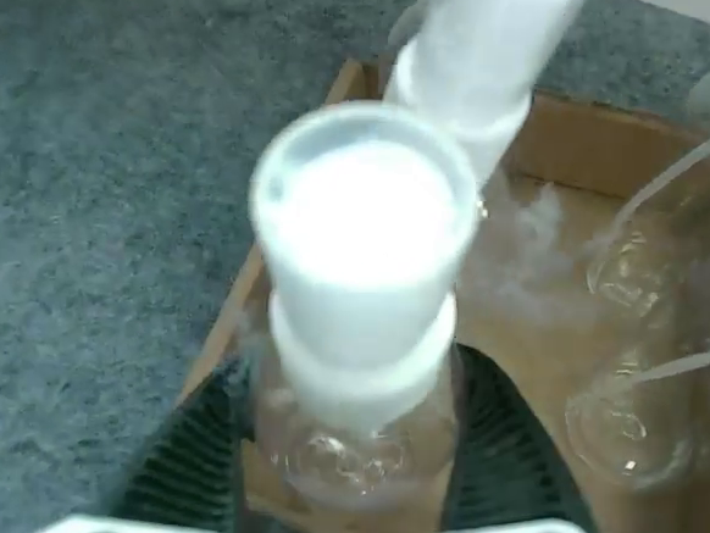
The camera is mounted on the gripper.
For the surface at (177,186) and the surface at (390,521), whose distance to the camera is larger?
surface at (177,186)
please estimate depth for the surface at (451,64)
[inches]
3.2
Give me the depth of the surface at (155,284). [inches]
8.3
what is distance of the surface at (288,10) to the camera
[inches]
10.9
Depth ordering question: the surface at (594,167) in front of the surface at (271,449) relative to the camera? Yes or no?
No
